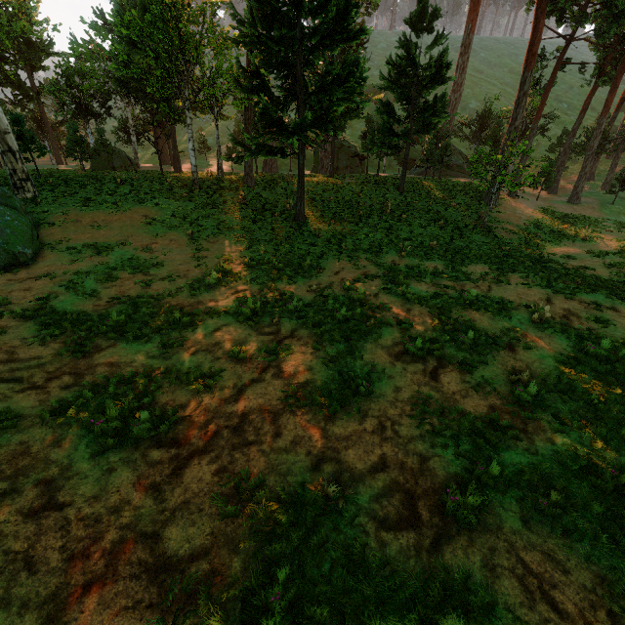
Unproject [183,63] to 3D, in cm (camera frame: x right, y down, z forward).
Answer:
(-727, -1396, 1755)

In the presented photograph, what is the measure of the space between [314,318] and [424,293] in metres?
4.76

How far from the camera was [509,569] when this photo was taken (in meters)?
4.23

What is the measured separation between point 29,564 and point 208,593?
7.80 feet

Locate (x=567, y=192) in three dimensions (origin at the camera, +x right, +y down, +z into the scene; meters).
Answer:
(29.32, -13.73, 35.88)

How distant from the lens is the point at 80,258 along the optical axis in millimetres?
13695

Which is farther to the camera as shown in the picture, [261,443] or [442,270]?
[442,270]

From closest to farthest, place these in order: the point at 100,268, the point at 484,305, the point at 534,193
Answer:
the point at 484,305 < the point at 100,268 < the point at 534,193

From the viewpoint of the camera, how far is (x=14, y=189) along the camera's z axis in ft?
53.7

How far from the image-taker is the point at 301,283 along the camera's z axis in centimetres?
1324

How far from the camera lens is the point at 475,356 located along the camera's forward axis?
862 centimetres

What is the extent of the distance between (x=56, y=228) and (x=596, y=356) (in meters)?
22.3

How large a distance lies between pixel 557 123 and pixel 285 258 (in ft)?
221

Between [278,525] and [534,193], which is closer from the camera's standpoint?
[278,525]

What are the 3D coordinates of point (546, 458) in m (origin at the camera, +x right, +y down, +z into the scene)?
(4.35, 2.71, 5.81)

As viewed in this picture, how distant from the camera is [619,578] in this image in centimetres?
416

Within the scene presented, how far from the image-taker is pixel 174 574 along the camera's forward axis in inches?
162

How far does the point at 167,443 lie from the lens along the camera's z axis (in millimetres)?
5906

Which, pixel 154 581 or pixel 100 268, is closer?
pixel 154 581

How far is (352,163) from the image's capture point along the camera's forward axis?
3903cm

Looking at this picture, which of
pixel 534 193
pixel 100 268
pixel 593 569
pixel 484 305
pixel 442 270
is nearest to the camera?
pixel 593 569

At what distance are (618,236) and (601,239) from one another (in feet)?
6.12

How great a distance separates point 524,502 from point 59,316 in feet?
42.1
